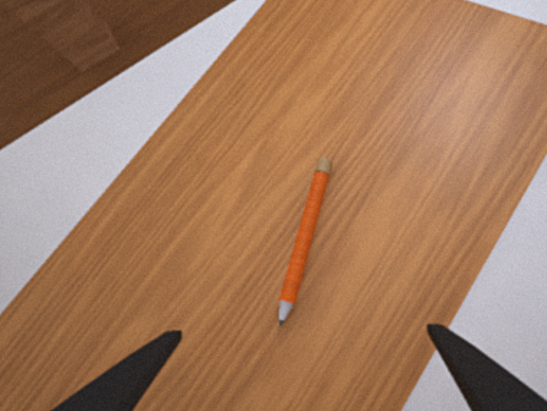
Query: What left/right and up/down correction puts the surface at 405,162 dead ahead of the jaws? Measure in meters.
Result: right 0.078 m, then up 0.054 m
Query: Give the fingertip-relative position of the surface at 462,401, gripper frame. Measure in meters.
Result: right 0.100 m, then down 0.101 m, then forward 0.103 m
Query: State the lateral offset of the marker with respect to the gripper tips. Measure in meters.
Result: left 0.007 m
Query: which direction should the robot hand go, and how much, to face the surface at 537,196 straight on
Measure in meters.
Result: right 0.173 m, then up 0.029 m
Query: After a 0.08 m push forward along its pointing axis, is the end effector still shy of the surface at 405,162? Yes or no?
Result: yes
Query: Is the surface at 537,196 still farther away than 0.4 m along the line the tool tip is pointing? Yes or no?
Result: no
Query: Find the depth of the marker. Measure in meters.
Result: 0.303 m
